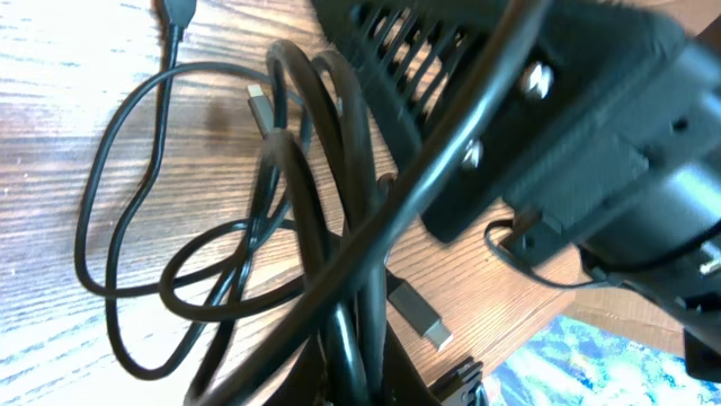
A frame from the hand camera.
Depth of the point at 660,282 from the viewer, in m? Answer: 0.123
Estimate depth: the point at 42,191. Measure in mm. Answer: 167
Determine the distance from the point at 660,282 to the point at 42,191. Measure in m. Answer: 0.255
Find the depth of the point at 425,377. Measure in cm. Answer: 41.7
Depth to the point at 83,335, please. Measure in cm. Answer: 18.8
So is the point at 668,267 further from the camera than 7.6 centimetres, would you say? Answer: Yes
